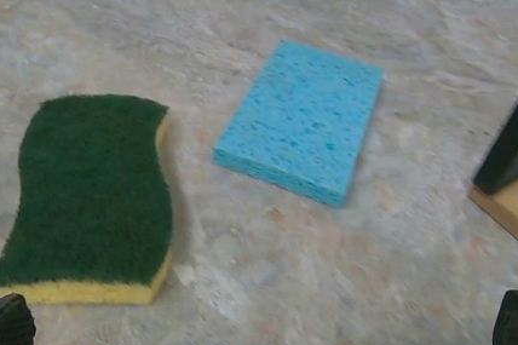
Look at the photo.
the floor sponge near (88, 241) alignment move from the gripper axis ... 7.2 centimeters to the left, 4.9 centimeters down.
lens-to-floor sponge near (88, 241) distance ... 19.6 centimeters.
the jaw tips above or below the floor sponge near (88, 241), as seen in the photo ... Below.
